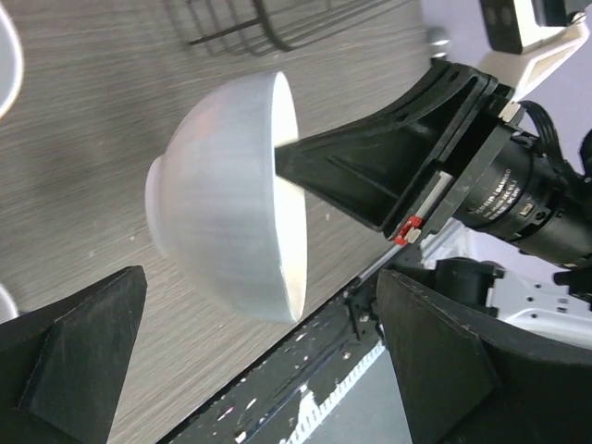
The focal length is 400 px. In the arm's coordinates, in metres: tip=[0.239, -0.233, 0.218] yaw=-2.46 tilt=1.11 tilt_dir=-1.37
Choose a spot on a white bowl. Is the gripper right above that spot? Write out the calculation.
White bowl: pixel (227, 216)
Where the gripper would land: (257, 272)
Gap right in the image ≈ -0.011 m
Gap up in the image ≈ 0.019 m
Image right, in the arm's axes = (cos(yaw), sin(yaw)) = (cos(-2.46), sin(-2.46)) = (-0.777, -0.630)
Image up, in the arm's axes = (-sin(yaw), cos(yaw)) = (0.630, -0.777)
Move = gap right × image right + gap up × image up = -0.011 × (-0.777, -0.630) + 0.019 × (0.630, -0.777) = (0.021, -0.008) m
New position = tip + move = (0.239, -0.233) + (0.021, -0.008) = (0.260, -0.241) m
Distance to move = √(0.021² + (-0.008)²) = 0.022 m
Lined up (within 0.02 m)? 0.022 ≥ 0.02, so no
